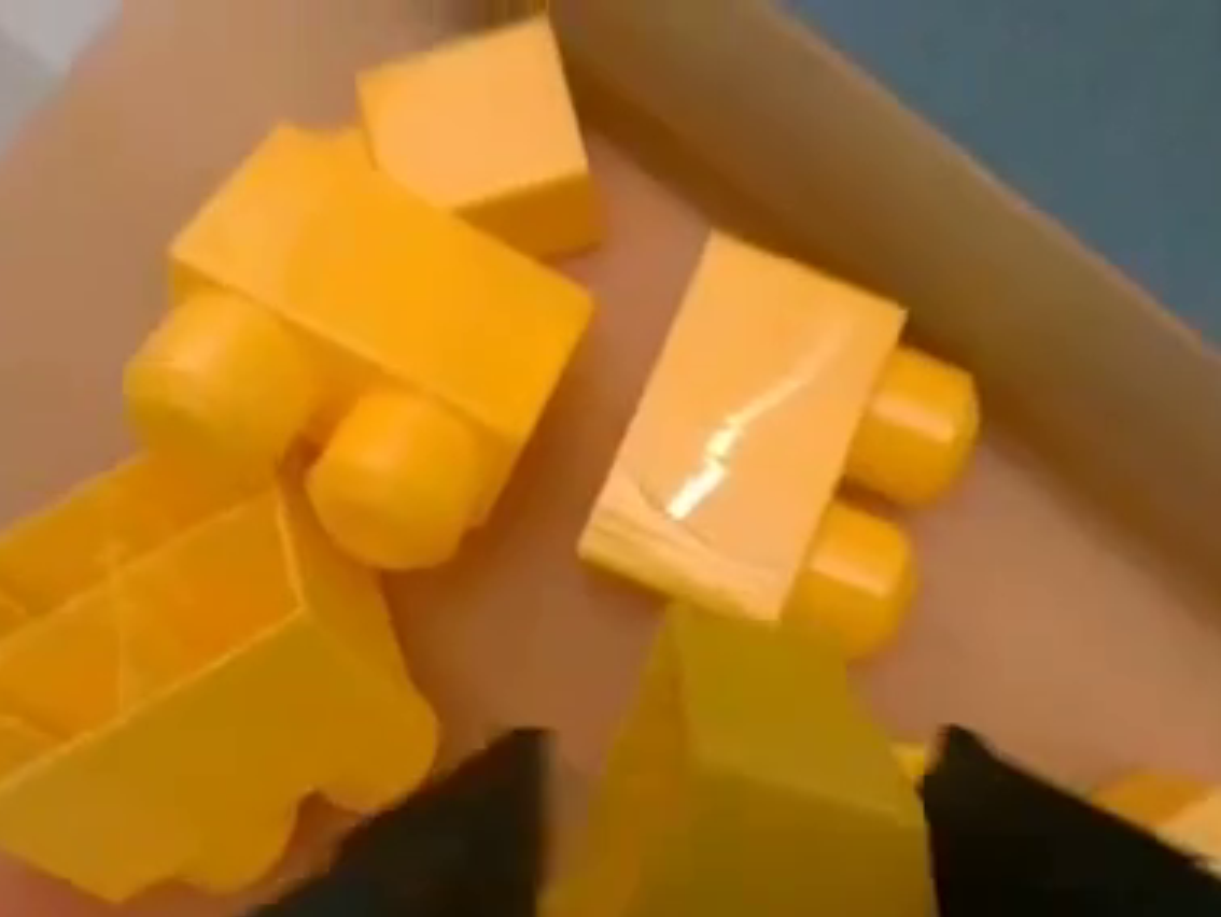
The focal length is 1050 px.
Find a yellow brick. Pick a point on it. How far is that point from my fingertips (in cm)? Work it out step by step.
Where the fingertips would meet: at (741, 763), depth: about 10.9 cm
Yellow brick: at (463, 108), depth: about 20.3 cm
Forward = object depth - fingertip depth = 20.3 - 10.9 = 9.4 cm
Right of the fingertips: about -4.5 cm
Down from the fingertips: about -11.2 cm
Straight-line distance = sqrt(forward^2 + right^2 + down^2) = sqrt(9.4^2 + (-4.5)^2 + (-11.2)^2) = 15.3 cm
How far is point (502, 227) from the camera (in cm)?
21.0
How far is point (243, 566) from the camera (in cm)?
18.7
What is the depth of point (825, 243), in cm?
21.8
